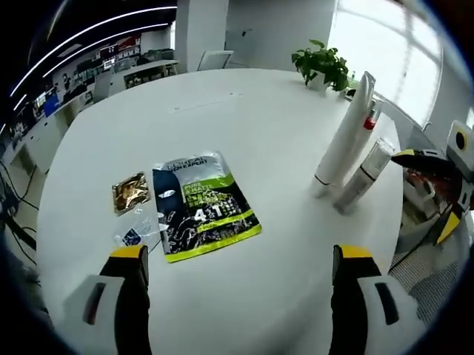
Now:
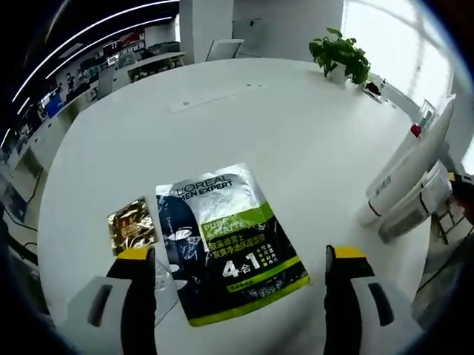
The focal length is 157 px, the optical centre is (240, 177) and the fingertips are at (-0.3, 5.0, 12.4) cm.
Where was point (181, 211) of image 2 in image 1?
[170, 179]
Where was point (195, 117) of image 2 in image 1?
[184, 118]
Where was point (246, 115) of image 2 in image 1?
[226, 117]
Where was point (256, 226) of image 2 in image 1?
[221, 188]
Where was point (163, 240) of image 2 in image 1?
[154, 197]
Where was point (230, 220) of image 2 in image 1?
[203, 183]
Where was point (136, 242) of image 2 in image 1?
[134, 201]
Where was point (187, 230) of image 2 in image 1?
[172, 190]
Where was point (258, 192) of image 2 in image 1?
[225, 167]
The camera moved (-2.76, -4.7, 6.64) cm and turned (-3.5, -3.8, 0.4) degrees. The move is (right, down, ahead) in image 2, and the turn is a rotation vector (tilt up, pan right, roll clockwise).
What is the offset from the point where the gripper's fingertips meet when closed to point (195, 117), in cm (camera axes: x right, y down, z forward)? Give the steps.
In image 1: (184, 118)
Lens distortion: small
Corrected for the turn = (184, 118) rotated by (3.5, 3.8, -0.4) degrees = (194, 109)
Disparity in y = 109 - 117 = -8 px, too small to triangulate
Depth by eye ≈ 28.5 cm
Right of the camera ≈ -9.0 cm
Down from the camera ≈ -11.9 cm
From the fingertips = (right, down, depth) - fingertips = (-9.0, -11.9, 28.5) - (-0.3, 5.0, 12.4) = (-8.7, -16.9, 16.1) cm
Between the fingers? no
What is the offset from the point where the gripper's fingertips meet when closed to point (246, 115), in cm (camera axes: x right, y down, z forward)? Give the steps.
In image 1: (226, 117)
Lens distortion: too large to triangulate
Depth by eye ≈ 29.0 cm
Right of the camera ≈ 1.3 cm
Down from the camera ≈ -12.0 cm
From the fingertips = (right, down, depth) - fingertips = (1.3, -12.0, 29.0) - (-0.3, 5.0, 12.4) = (1.6, -17.0, 16.6) cm
Between the fingers? no
